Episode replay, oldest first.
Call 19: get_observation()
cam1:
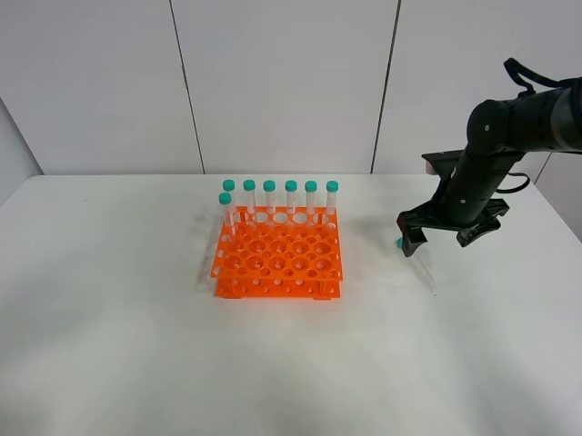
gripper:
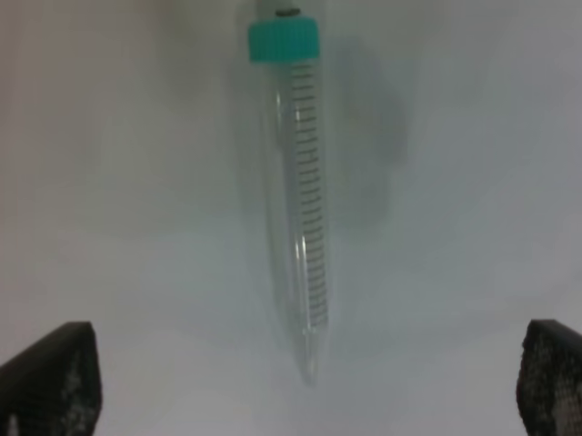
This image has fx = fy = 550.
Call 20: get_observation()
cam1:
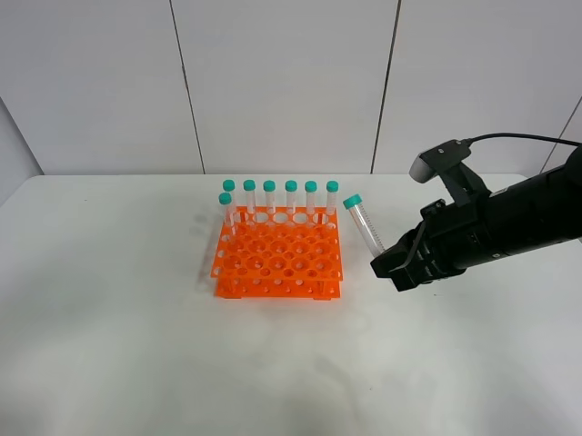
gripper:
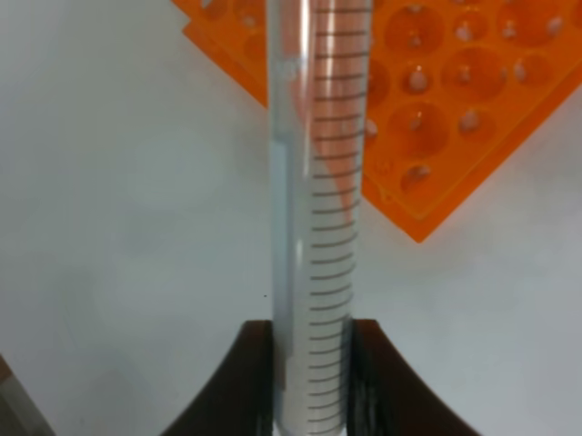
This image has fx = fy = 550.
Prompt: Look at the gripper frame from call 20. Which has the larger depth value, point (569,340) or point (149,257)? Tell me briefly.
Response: I think point (149,257).

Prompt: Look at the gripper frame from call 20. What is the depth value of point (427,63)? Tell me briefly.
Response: That's 284 mm.

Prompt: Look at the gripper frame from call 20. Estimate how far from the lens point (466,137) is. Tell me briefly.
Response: 273 mm, roughly.

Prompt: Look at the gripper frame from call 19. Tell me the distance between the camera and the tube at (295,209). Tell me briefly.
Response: That's 194 mm.

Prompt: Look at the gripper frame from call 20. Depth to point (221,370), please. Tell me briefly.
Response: Approximately 90 mm.

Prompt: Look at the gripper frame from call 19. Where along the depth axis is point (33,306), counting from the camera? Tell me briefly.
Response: Somewhere near 202 mm.

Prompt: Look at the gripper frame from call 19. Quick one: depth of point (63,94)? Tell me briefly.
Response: The depth is 185 mm.

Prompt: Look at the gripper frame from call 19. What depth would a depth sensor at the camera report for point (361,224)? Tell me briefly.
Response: Its depth is about 195 mm.

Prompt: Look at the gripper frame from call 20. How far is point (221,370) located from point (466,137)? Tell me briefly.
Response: About 216 mm apart.

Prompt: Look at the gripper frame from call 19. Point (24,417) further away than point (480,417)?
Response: Nope

